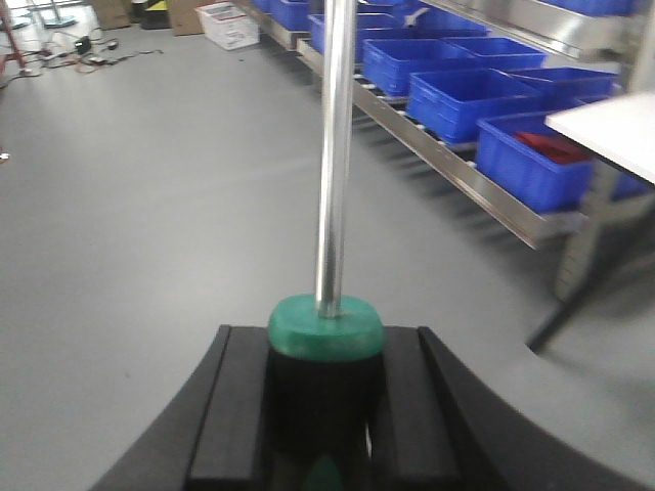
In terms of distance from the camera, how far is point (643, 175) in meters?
0.964

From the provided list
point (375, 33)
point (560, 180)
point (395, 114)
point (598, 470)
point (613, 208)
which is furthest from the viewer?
point (375, 33)

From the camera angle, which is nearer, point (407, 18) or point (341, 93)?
point (341, 93)

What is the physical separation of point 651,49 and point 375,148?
1.446 meters

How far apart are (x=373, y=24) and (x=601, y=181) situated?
1.776m

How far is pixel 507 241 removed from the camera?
1.915 m

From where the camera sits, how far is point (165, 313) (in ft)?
5.573

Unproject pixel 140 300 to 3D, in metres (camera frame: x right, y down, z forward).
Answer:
(-0.641, 0.248, 1.755)

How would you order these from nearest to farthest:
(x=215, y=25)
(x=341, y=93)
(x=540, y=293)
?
(x=341, y=93), (x=540, y=293), (x=215, y=25)

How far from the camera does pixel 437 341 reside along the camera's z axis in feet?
0.363

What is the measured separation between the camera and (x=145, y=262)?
6.261 ft

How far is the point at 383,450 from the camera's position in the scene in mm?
83

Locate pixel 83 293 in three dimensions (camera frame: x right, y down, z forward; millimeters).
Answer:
(-854, 227, 1792)

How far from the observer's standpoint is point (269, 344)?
0.106 metres

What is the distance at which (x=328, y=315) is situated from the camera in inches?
4.49

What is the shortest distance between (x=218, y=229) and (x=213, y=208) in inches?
6.16

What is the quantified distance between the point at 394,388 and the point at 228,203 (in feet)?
7.092

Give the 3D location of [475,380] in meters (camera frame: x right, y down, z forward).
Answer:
(0.027, 0.028, 0.094)

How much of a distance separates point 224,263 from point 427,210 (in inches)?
33.43

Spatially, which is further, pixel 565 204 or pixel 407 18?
pixel 407 18

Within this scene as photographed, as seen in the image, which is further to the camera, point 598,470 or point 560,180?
point 560,180

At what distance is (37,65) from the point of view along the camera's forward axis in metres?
3.656

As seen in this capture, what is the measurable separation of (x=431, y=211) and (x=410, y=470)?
206.0cm
